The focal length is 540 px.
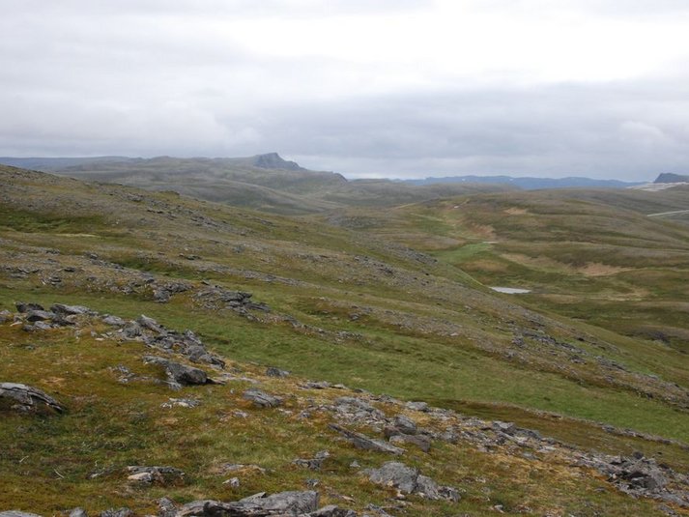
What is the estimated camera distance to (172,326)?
53052 millimetres

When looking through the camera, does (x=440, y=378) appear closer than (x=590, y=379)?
Yes

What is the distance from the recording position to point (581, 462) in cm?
3317

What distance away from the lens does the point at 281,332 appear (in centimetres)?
5649

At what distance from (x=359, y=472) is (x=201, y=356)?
1855 centimetres

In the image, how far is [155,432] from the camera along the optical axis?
2620 centimetres

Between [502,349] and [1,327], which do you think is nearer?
[1,327]

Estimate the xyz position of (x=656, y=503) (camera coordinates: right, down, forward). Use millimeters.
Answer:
(16159, 12724, 28265)

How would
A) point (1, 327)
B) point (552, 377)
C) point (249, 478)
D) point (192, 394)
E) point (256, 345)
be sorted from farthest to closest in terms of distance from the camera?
point (552, 377), point (256, 345), point (1, 327), point (192, 394), point (249, 478)

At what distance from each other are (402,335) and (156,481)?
45.4m

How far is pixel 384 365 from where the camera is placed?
2075 inches

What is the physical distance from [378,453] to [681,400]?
51193 mm

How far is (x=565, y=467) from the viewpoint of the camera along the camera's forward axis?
32.0 meters

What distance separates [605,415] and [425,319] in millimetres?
25204

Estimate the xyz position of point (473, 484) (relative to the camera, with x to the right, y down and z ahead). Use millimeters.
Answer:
(6350, 11110, 26681)

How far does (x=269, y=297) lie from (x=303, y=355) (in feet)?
61.1

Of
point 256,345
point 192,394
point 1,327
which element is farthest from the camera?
point 256,345

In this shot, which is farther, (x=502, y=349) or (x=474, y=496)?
(x=502, y=349)

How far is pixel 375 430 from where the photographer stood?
3077 cm

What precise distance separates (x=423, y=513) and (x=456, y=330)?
48.3 metres

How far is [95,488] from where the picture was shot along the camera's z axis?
2001cm

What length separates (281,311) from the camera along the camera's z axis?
63.9 m

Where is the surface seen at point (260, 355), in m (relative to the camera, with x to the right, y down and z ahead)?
(-7.73, 8.89, 49.69)
